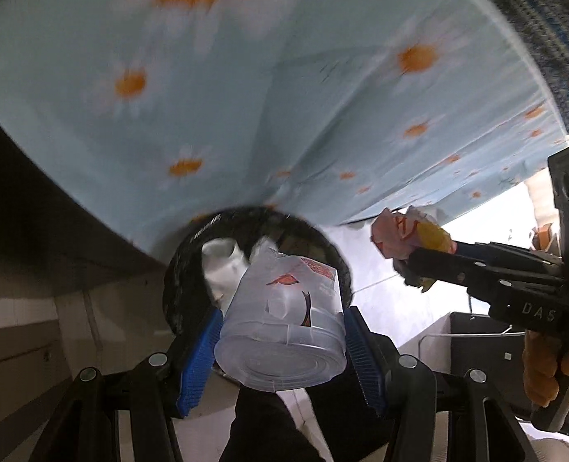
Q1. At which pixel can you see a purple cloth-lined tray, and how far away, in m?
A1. no purple cloth-lined tray in view

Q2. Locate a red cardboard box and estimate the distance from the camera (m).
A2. no red cardboard box in this image

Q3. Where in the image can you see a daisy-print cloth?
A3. (243,98)

